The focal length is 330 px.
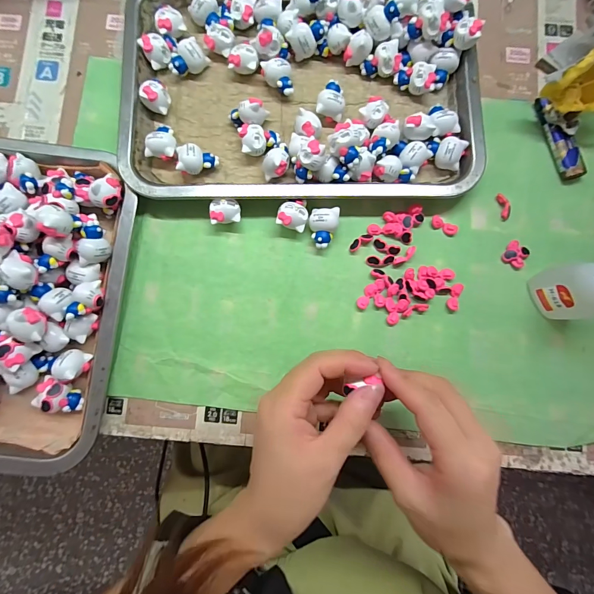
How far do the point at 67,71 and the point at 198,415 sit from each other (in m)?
0.338

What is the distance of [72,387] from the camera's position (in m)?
0.274

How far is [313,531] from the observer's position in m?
0.317

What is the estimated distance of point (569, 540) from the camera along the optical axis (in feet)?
3.306

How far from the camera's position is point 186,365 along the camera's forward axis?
280 mm

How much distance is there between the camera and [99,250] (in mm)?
264

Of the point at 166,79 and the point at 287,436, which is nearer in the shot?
the point at 287,436

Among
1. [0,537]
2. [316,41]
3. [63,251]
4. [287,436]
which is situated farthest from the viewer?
[0,537]

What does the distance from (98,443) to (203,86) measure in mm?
1058

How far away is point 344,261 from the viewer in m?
0.293

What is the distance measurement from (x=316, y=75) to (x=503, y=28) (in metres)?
0.191

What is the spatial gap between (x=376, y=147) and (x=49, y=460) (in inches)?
13.99

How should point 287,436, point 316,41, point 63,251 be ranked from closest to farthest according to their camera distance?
point 287,436 < point 63,251 < point 316,41

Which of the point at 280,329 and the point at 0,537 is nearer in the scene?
the point at 280,329

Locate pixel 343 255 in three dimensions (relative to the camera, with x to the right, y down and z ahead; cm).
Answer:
(4.1, -3.6, 29.4)

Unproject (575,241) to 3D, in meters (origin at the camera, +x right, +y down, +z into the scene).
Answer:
(0.246, -0.049, 0.297)

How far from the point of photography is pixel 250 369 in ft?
0.929

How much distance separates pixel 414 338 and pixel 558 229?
0.165 m

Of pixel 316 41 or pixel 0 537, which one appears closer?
pixel 316 41

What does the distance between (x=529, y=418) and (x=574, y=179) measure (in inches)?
8.59

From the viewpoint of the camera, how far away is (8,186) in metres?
0.270

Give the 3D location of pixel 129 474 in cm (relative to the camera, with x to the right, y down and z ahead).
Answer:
(-50.1, 53.0, 100.1)

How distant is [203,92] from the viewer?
30.5cm
